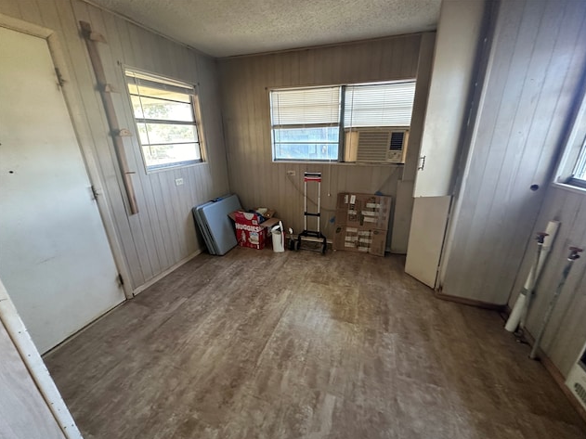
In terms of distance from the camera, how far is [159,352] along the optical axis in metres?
1.87

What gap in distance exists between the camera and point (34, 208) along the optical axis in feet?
5.76

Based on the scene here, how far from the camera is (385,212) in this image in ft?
10.6

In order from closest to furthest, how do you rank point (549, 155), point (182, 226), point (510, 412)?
1. point (510, 412)
2. point (549, 155)
3. point (182, 226)

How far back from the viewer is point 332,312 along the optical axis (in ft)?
7.44

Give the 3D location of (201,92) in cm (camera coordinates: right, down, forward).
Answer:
(-122, -169, 320)

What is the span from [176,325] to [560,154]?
3331 millimetres

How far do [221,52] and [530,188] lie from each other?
11.9 feet

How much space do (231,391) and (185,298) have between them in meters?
1.21

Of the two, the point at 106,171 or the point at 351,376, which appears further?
the point at 106,171

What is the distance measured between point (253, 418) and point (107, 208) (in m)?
2.10

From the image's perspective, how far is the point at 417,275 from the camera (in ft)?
8.94

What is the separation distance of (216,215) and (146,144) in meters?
1.23

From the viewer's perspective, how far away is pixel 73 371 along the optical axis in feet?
5.69

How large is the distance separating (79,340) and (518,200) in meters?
3.79

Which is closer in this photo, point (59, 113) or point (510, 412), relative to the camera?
point (510, 412)

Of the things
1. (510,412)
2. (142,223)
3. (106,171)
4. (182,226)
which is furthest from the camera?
(182,226)

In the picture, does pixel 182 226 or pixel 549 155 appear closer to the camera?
pixel 549 155

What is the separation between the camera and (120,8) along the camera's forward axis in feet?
6.76

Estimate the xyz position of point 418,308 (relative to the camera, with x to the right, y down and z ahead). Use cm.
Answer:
(119, 85, 229)

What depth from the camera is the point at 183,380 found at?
1.65 meters

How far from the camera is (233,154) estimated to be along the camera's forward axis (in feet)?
12.4

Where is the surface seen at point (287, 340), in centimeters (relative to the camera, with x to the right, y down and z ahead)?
(-4, 98, 196)
